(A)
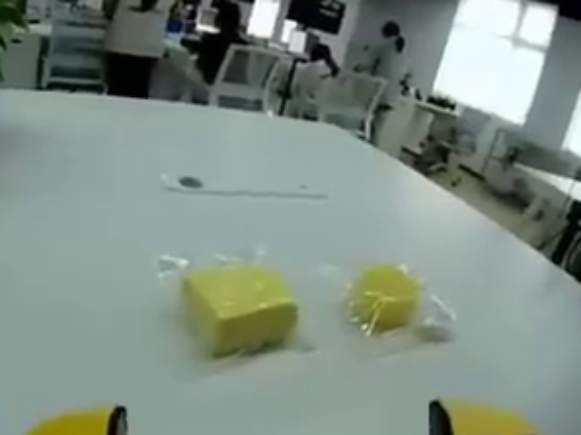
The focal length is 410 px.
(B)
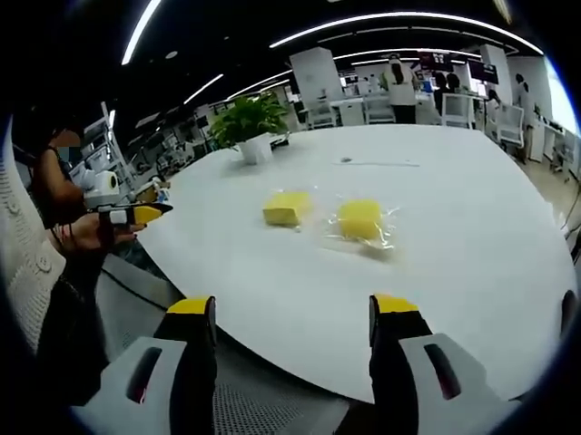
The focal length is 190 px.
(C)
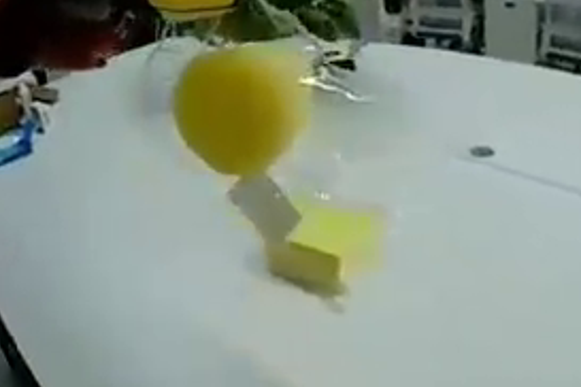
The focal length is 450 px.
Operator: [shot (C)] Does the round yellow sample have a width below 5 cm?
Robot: no
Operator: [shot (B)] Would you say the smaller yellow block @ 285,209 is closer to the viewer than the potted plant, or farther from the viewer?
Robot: closer
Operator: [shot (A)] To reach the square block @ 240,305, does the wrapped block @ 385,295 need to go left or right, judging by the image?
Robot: left
